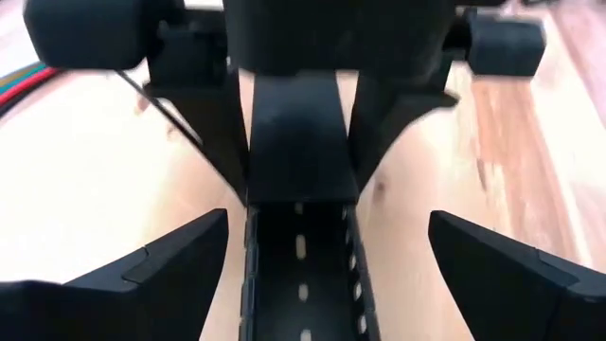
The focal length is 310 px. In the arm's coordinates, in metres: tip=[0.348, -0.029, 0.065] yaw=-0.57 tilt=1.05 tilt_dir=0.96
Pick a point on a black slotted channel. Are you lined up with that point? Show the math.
Black slotted channel: pixel (302, 256)
Spot straight below the gripper: (321, 269)
Offset right in the image: about -0.009 m
Offset up in the image: about 0.006 m
Image right, in the arm's axes = (cos(yaw), sin(yaw)) = (cos(-0.57), sin(-0.57)) = (0.842, -0.540)
Image up, in the arm's axes = (-sin(yaw), cos(yaw)) = (0.540, 0.842)
Move = offset right * image right + offset up * image up = -0.009 * (0.842, -0.540) + 0.006 * (0.540, 0.842) = (-0.004, 0.010) m
New position = tip + move = (0.348, -0.029) + (-0.004, 0.010) = (0.344, -0.019) m
Length of the move = sqrt((-0.004)^2 + 0.010^2) = 0.011 m
Lined up (within 0.02 m)? 0.011 < 0.02, so yes
